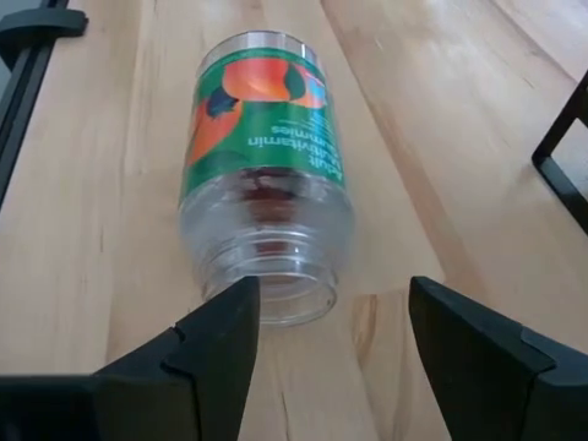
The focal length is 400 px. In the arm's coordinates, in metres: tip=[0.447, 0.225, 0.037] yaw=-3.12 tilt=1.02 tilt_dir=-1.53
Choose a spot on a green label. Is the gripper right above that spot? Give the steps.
Green label: pixel (262, 126)
Spot straight below the gripper: (333, 355)
Gap right in the picture ≈ -0.024 m
Gap up in the picture ≈ 0.056 m
Picture right, in the arm's axes = (cos(yaw), sin(yaw)) = (cos(-3.12), sin(-3.12)) = (-1.000, -0.022)
Picture up, in the arm's axes = (-sin(yaw), cos(yaw)) = (0.022, -1.000)
Move = gap right * picture right + gap up * picture up = -0.024 * (-1.000, -0.022) + 0.056 * (0.022, -1.000) = (0.025, -0.055) m
Goal = tip + move = (0.447, 0.225) + (0.025, -0.055) = (0.472, 0.170) m
Distance to move = sqrt(0.025^2 + (-0.055)^2) = 0.060 m
Lined up (within 0.02 m)? 0.060 >= 0.02, so no
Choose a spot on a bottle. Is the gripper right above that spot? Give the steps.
Bottle: pixel (265, 206)
Spot straight below the gripper: (333, 355)
Gap right in the picture ≈ -0.021 m
Gap up in the picture ≈ 0.027 m
Picture right, in the arm's axes = (cos(yaw), sin(yaw)) = (cos(-3.12), sin(-3.12)) = (-1.000, -0.022)
Picture up, in the arm's axes = (-sin(yaw), cos(yaw)) = (0.022, -1.000)
Move = gap right * picture right + gap up * picture up = -0.021 * (-1.000, -0.022) + 0.027 * (0.022, -1.000) = (0.022, -0.027) m
Goal = tip + move = (0.447, 0.225) + (0.022, -0.027) = (0.469, 0.198) m
Distance to move = sqrt(0.022^2 + (-0.027)^2) = 0.035 m
Lined up (within 0.02 m)? 0.035 >= 0.02, so no
